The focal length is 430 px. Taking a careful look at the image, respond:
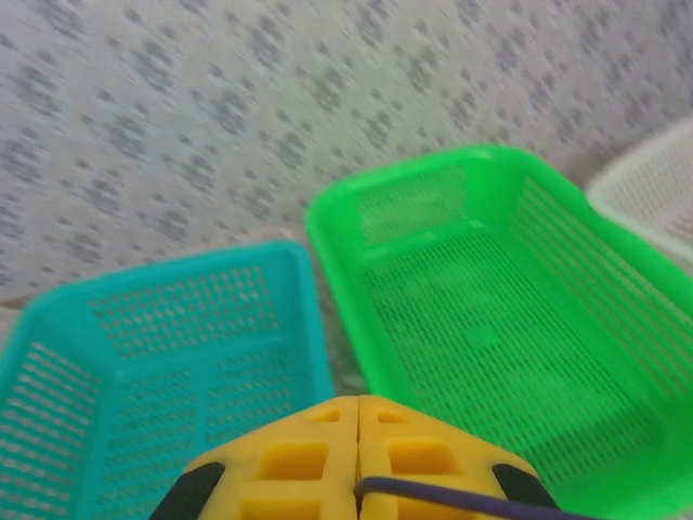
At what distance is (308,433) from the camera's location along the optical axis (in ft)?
0.239

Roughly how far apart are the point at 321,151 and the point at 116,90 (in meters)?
0.233

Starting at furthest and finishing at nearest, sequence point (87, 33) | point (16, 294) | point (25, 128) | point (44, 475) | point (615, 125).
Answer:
point (615, 125) → point (16, 294) → point (25, 128) → point (87, 33) → point (44, 475)

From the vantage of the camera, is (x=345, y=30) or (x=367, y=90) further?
(x=367, y=90)

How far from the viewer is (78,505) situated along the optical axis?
34.7cm

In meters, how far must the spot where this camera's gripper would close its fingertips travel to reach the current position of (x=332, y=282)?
0.274

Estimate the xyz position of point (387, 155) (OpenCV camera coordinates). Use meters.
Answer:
(0.048, -0.142, 0.573)

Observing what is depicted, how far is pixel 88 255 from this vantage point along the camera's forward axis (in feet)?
1.813

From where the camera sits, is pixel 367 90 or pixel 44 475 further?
pixel 367 90

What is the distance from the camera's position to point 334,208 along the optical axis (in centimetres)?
45.9

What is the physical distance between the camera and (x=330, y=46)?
1.514 feet

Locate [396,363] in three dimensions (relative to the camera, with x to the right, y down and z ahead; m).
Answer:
(0.043, 0.099, 0.409)

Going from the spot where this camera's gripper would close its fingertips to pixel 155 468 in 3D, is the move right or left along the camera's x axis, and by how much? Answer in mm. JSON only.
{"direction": "left", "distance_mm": 171}

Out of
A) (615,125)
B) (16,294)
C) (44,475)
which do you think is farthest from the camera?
(615,125)

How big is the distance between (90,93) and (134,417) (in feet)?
1.073

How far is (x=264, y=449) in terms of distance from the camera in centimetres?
6.9

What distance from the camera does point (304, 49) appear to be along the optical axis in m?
0.456

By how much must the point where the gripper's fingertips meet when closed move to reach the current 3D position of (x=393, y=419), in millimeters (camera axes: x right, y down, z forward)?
(7, -5, -14)

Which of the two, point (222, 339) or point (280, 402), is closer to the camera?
point (280, 402)

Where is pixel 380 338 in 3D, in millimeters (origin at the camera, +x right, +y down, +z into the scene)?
(29, 78, 429)

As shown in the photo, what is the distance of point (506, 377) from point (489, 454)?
1.147 feet

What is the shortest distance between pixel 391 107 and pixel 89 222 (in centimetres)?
40.2

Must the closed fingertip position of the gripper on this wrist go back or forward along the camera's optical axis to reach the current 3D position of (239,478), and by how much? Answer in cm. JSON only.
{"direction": "back", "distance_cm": 3.3}

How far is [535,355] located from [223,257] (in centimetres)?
30.6

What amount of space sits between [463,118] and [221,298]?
38.8 cm

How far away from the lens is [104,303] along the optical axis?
398mm

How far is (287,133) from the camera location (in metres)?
0.516
